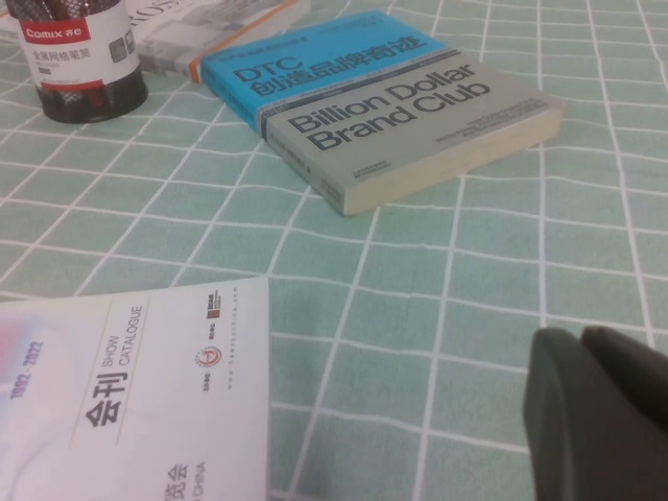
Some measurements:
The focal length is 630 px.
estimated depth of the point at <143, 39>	57.5cm.
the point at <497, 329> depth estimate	30.0cm.
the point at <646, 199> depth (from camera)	37.5cm.
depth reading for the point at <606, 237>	35.0cm.
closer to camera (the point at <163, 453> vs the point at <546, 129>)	The point at <163, 453>.
